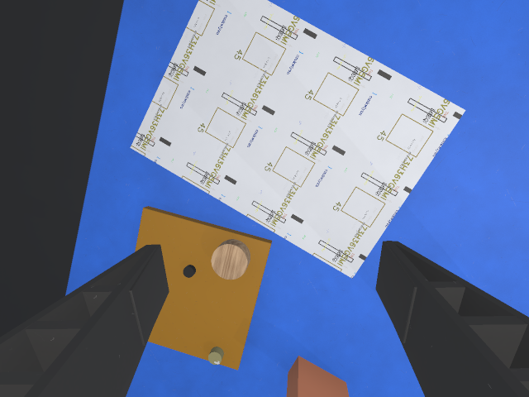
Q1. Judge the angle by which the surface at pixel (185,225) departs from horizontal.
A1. ~1°

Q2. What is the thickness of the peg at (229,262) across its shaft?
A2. ~4 centimeters

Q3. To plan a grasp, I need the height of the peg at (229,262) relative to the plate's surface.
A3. ~2 centimeters

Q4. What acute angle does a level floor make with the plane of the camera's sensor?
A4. ~10°

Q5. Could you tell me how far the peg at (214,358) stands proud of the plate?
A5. ~1 centimeter

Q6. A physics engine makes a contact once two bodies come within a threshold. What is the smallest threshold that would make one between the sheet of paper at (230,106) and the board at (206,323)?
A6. ~1 centimeter

